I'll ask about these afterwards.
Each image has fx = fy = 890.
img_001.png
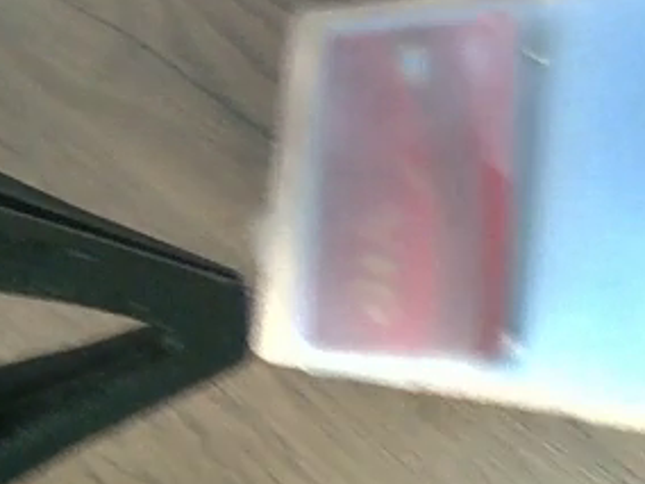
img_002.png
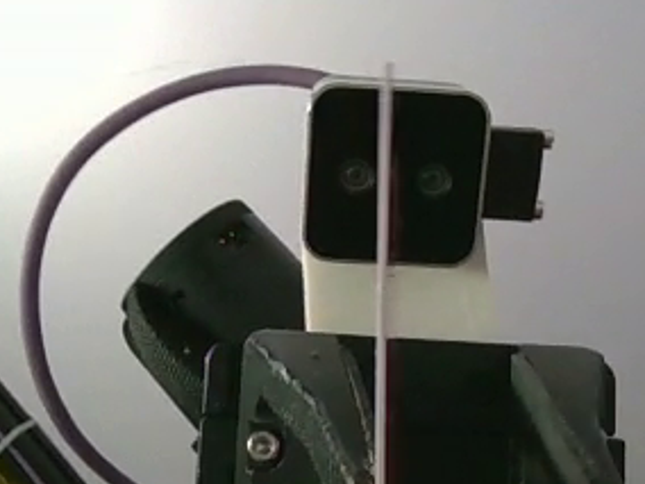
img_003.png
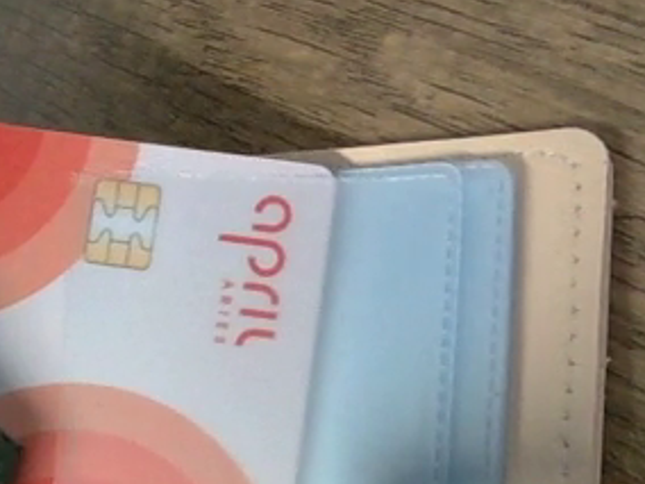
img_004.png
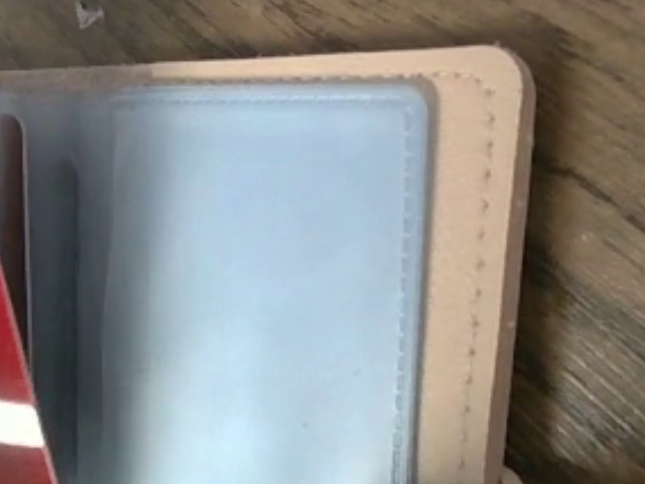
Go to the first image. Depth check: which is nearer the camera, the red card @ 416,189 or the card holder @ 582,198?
The nearer one is the card holder.
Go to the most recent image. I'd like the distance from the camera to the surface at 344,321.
Estimated at 100 mm.
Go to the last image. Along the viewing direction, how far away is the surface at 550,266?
Maybe 90 mm.
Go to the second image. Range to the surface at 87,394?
783 mm from the camera.
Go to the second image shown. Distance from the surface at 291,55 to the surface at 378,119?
They're about 507 mm apart.
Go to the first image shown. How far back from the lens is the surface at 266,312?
About 266 mm.
